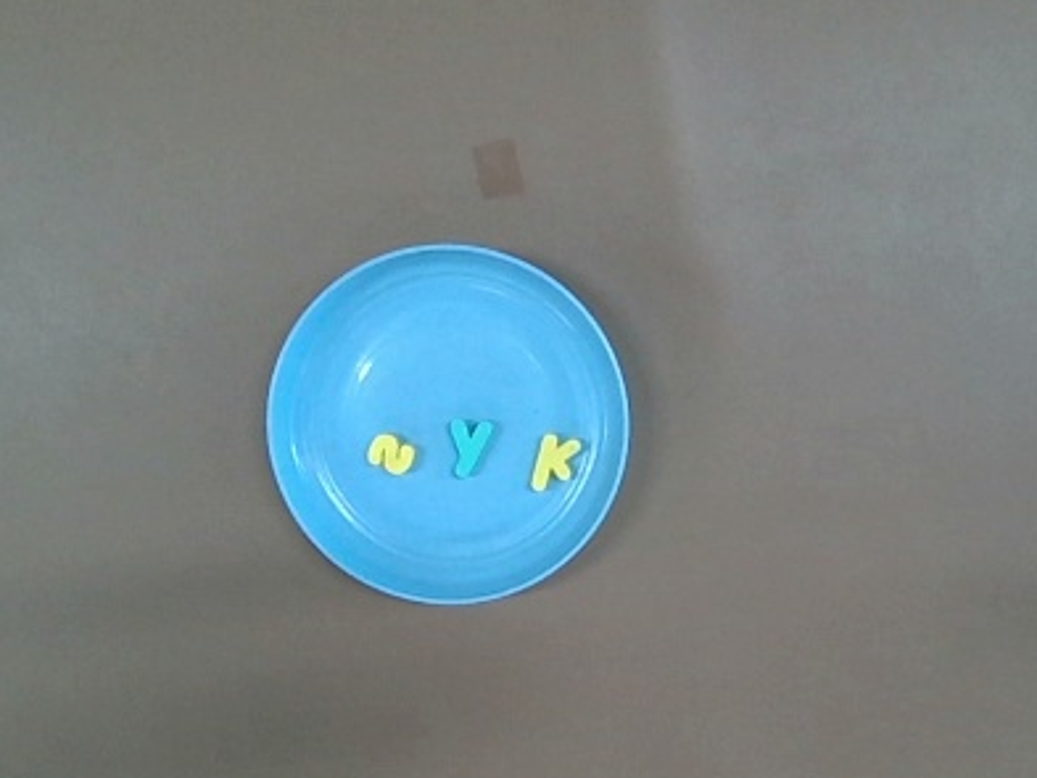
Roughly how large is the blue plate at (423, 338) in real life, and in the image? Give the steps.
Actual size ≈ 19.9 cm
Edges: (267, 424), (629, 424)
Size in pixels = 629 - 267 = 362 px
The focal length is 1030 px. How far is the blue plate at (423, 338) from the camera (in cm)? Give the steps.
Depth = focal length × actual size / size in pixels = 1030 × 19.9 / 362 = 56.6 cm
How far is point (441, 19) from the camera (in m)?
0.56
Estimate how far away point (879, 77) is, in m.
0.56
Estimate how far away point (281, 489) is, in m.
0.59
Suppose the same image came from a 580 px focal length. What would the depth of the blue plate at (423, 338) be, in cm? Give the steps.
Depth = focal length × actual size / size in pixels = 580 × 19.9 / 362 = 31.9 cm
